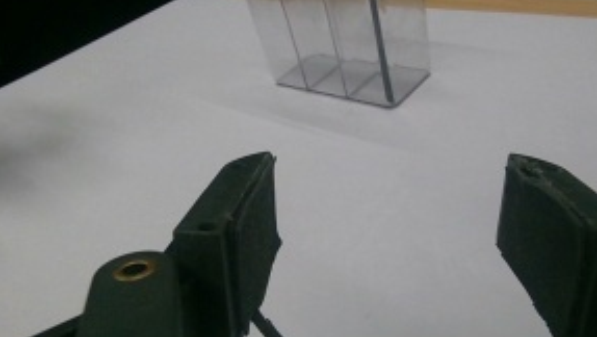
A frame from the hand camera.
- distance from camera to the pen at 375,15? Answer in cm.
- 28.0 cm
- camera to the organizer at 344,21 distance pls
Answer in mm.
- 301 mm
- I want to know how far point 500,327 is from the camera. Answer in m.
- 0.180 m
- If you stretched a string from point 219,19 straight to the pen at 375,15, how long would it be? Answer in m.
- 0.347 m
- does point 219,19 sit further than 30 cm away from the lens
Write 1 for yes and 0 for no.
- 1
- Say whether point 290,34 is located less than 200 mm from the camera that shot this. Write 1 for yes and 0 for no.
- 0
